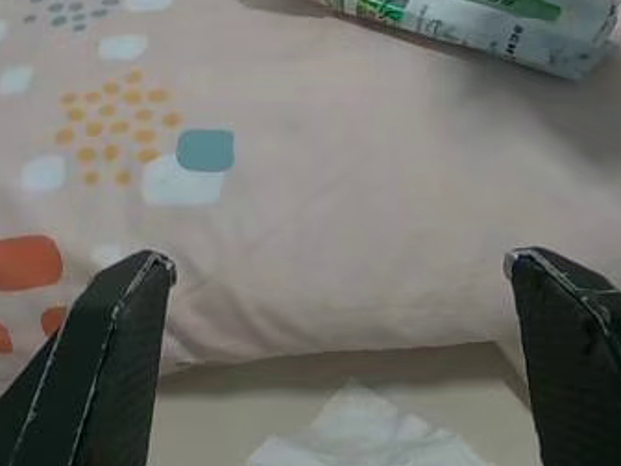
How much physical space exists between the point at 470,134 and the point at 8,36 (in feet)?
0.772

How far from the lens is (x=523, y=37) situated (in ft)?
1.063

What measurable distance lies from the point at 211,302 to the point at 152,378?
0.220m

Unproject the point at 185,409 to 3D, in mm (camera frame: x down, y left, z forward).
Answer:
(90, 64, 389)

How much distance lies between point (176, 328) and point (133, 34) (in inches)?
5.76

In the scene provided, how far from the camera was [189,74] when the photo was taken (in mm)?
346

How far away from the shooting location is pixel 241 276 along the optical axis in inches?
12.59

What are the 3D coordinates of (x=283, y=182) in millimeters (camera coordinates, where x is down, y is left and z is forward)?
(-22, 12, 323)

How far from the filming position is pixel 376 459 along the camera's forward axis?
36.4 centimetres

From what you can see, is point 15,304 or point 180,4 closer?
point 15,304

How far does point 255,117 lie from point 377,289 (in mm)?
92

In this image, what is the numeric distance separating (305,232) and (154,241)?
0.064 m

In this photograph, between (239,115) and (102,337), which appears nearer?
(102,337)

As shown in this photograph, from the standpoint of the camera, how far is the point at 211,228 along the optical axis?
0.320 m

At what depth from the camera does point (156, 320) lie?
0.346 ft

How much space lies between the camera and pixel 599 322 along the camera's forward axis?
0.086 meters

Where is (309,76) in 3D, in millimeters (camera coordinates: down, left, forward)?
(-71, 0, 342)

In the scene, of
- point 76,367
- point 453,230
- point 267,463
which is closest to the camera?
point 76,367

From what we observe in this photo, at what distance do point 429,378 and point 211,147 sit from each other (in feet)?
0.544

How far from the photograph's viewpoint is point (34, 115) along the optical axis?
1.118 ft

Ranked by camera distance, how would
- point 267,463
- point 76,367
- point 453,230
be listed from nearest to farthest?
point 76,367 < point 453,230 < point 267,463

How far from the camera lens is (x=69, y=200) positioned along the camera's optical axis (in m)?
0.323
